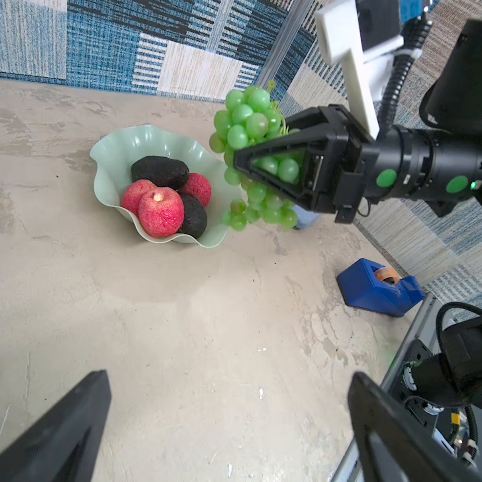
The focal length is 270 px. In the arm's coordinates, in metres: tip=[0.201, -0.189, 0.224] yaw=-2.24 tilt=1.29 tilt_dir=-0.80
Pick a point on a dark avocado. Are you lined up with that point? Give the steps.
Dark avocado: at (165, 171)
Where the gripper would land if lowered straight down: (121, 472)
Offset right in the image ≈ -0.030 m (measured parallel to the ground, though from here the point appears right of the landing spot)
Offset up in the image ≈ 0.308 m
Image right, in the arm's axes = (cos(yaw), sin(yaw)) = (cos(-2.24), sin(-2.24)) = (-0.620, -0.784)
Image up, in the arm's axes = (-sin(yaw), cos(yaw)) = (0.784, -0.620)
Move = offset right * image right + offset up * image up = -0.030 * (-0.620, -0.784) + 0.308 * (0.784, -0.620) = (0.260, -0.167) m
Target = tip + move = (0.201, -0.189) + (0.260, -0.167) = (0.461, -0.356) m
Length of the move = sqrt(0.260^2 + (-0.167)^2) = 0.309 m
Lined up (within 0.02 m)? 0.309 >= 0.02, so no
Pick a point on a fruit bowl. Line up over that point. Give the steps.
Fruit bowl: at (127, 144)
Where the gripper would land if lowered straight down: (121, 472)
Offset right in the image ≈ -0.092 m (measured parallel to the ground, though from here the point appears right of the landing spot)
Offset up in the image ≈ 0.355 m
Image right, in the arm's axes = (cos(yaw), sin(yaw)) = (cos(-2.24), sin(-2.24)) = (-0.620, -0.784)
Image up, in the arm's axes = (-sin(yaw), cos(yaw)) = (0.784, -0.620)
Move = offset right * image right + offset up * image up = -0.092 * (-0.620, -0.784) + 0.355 * (0.784, -0.620) = (0.335, -0.148) m
Target = tip + move = (0.201, -0.189) + (0.335, -0.148) = (0.536, -0.337) m
Length of the move = sqrt(0.335^2 + (-0.148)^2) = 0.366 m
Lined up to begin with (within 0.02 m)? 0.366 >= 0.02, so no
